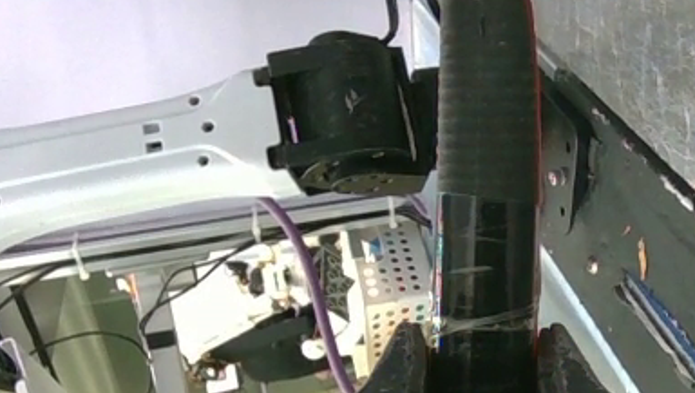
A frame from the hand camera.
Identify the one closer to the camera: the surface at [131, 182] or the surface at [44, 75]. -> surface at [131, 182]
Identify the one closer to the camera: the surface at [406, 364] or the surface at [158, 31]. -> surface at [406, 364]
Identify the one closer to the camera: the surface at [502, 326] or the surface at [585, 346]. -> surface at [502, 326]
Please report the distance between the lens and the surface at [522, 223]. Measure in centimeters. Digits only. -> 12.2
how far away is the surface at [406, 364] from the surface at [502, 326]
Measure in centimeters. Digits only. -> 1.6
